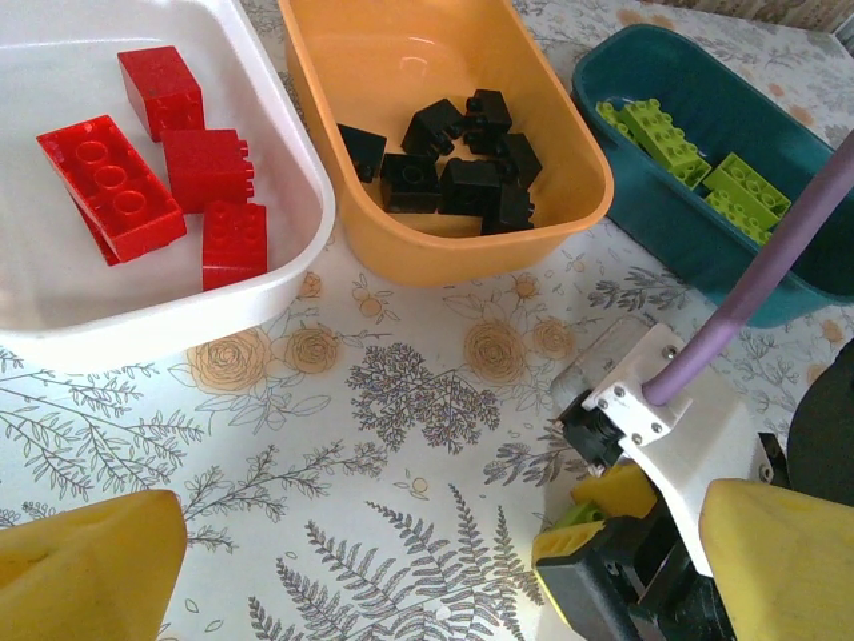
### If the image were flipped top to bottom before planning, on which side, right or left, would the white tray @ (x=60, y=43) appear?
left

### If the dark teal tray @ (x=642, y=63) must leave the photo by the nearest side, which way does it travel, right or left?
right

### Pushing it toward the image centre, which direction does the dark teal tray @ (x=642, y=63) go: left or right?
left

